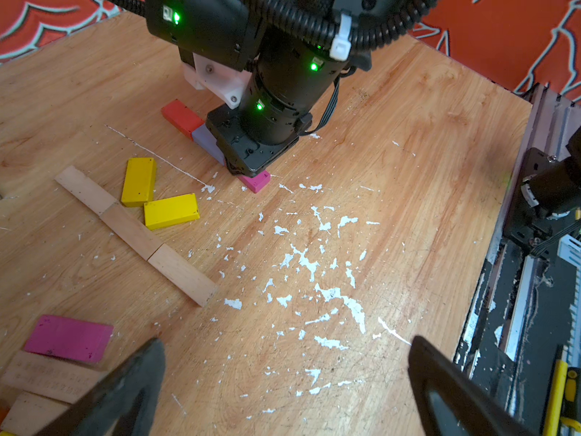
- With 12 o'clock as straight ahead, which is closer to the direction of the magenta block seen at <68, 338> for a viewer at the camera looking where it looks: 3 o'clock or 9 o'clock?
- 9 o'clock
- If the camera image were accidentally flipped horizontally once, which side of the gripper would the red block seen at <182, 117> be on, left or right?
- Right
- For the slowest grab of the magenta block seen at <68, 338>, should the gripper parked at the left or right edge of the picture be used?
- Right
